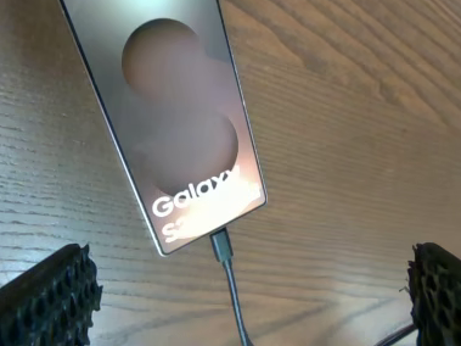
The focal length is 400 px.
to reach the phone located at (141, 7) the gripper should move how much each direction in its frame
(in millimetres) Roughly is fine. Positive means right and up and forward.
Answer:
-53, 40, 130
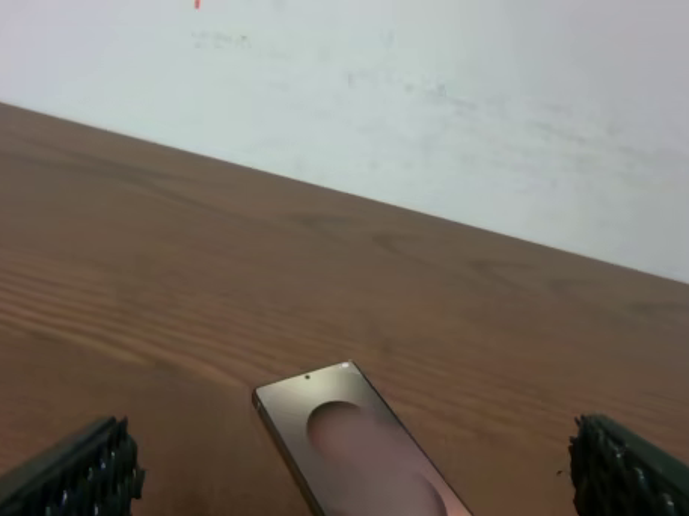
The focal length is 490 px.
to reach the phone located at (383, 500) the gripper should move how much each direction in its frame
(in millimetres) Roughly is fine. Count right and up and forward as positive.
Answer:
18, -153, 111
